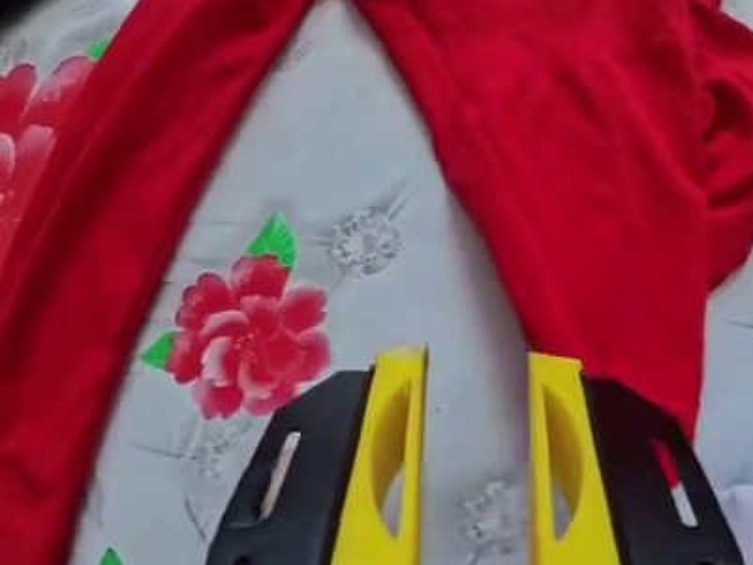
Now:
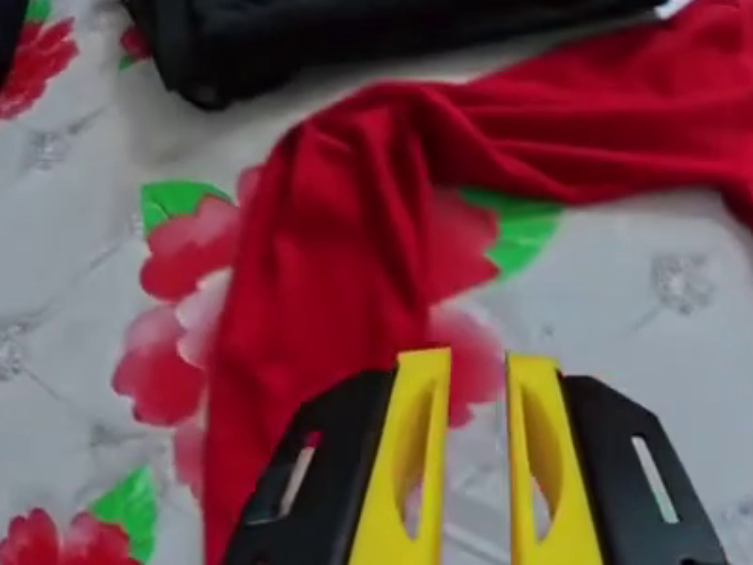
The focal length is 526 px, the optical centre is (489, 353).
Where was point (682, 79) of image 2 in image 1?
out of view
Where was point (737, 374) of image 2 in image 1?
[340, 97]
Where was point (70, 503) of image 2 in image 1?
out of view
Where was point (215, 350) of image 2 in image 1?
out of view
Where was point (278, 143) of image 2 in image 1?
out of view
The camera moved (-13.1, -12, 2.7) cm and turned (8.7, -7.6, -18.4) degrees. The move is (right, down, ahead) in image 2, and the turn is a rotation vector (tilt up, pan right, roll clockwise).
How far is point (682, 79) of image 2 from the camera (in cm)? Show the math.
Match in image 1: out of view, so can't triangulate
Estimated depth: about 29.6 cm
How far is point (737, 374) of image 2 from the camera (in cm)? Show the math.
Match in image 1: (340, 97)
Lens distortion: too large to triangulate
Estimated depth: about 25.4 cm
